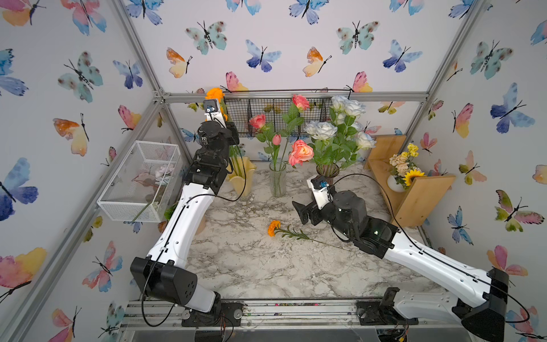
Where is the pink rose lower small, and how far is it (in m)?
(276, 139), 0.872 m
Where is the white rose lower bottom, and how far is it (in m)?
(321, 130), 0.762 m
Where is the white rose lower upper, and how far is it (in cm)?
(317, 129), 76.2 cm
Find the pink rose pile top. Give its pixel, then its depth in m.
(301, 152), 0.666 m
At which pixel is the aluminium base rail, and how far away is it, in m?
(348, 318), 0.749 m
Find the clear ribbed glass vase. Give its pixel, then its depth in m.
(277, 168), 0.993 m
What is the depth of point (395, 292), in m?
0.663
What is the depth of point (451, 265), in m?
0.438
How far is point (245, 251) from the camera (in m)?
0.904
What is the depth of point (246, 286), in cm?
82.1
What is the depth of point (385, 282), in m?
0.826
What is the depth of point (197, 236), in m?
0.947
